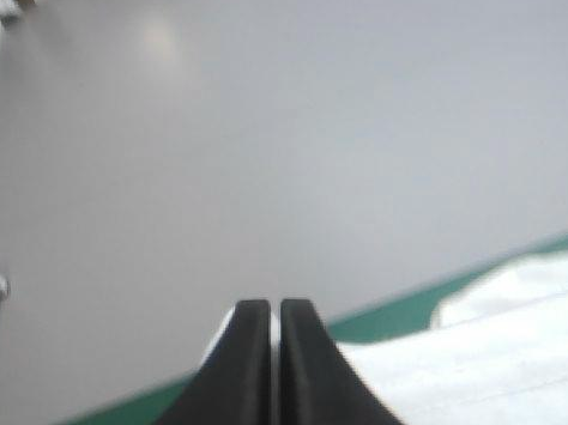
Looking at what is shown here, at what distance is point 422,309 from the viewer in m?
0.548

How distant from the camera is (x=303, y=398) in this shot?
3.25 inches

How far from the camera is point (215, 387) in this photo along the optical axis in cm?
8.5

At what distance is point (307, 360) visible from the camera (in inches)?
3.60

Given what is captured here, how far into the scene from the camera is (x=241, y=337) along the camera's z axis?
3.89 inches

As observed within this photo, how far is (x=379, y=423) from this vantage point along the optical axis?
0.252 feet
